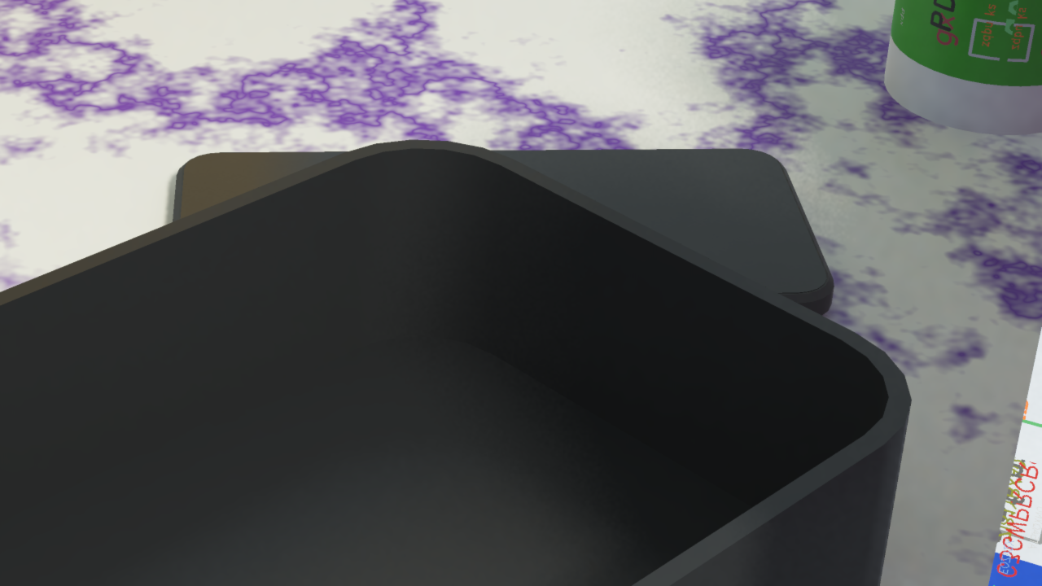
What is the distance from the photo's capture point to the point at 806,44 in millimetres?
626

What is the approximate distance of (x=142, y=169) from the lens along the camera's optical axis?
1.780 feet

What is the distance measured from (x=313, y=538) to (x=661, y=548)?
2.69 inches

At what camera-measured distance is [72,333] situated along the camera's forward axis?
40.6cm

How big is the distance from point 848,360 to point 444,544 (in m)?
0.087

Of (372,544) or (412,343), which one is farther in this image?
(412,343)

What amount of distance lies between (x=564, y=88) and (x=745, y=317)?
0.198m

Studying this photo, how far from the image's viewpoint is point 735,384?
0.418 metres

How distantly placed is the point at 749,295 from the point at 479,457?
2.75 inches

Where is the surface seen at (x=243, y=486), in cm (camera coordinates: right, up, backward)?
(-5.6, -3.9, -42.5)

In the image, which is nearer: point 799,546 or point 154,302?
point 799,546

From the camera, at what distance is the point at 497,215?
0.452 m

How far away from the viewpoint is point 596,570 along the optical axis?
0.407 metres

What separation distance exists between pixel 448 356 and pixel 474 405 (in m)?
0.020

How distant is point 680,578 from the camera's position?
33.1 cm

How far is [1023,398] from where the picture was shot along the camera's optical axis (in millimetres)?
470

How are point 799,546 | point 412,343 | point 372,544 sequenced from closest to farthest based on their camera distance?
point 799,546 → point 372,544 → point 412,343

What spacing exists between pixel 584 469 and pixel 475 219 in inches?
2.40

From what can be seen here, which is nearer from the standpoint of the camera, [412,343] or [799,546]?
[799,546]

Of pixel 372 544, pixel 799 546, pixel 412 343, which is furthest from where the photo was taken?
pixel 412 343

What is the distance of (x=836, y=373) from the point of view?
397mm

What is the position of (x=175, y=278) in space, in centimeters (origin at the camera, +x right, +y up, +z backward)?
(-6.9, 0.3, -42.0)

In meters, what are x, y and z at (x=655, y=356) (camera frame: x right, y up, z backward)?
(0.028, -0.013, -0.432)
